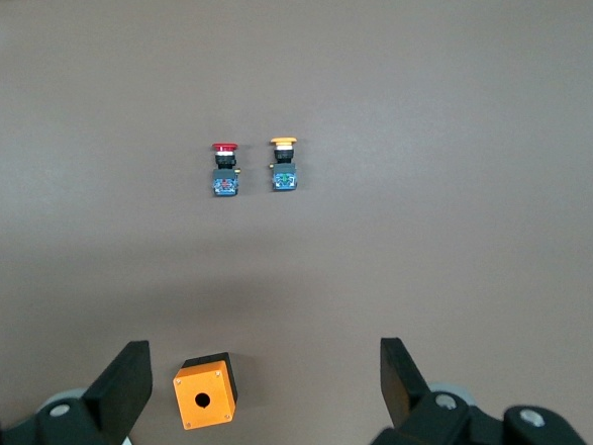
the orange box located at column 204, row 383 depth along approach from fingertips	364 mm
the orange box vert. offset from the gripper's centerline, wrist cam	239 mm down
lateral correction for the orange box	left
